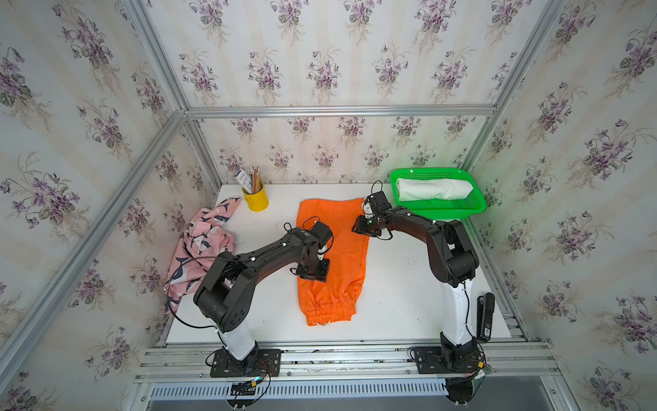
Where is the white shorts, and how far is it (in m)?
(406, 189), 1.127 m
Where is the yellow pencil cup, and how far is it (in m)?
(258, 201), 1.065 m
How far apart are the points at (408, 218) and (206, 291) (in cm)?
52.6
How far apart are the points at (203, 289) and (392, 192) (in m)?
0.839
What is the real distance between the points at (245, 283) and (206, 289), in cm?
8.8
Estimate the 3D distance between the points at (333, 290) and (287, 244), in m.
0.333
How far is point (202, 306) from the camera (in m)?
0.475
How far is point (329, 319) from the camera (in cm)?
79.9
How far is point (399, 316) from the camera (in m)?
0.841
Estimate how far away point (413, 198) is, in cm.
113.1
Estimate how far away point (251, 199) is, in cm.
105.3
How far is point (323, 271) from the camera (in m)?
0.782
